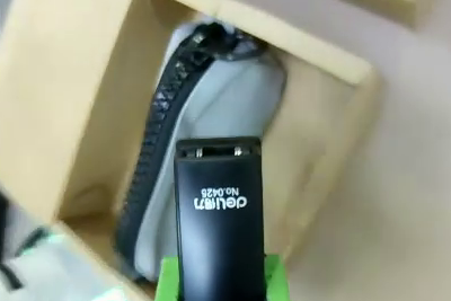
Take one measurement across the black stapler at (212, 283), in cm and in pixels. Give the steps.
Real span: about 2.6 cm
Opposite edges: (179, 284), (264, 282)
Span in the image = sqrt((264 - 179)^2 + (284 - 282)^2) = 85 px
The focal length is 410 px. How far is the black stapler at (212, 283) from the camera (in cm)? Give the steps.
Depth = focal length * real span / span in the image = 410 * 2.6 / 85 = 12.5 cm
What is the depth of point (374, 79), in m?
0.218
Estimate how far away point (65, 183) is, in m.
0.344
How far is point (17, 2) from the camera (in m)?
0.394
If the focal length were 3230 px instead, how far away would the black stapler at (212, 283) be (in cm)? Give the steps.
Depth = focal length * real span / span in the image = 3230 * 2.6 / 85 = 98.8 cm
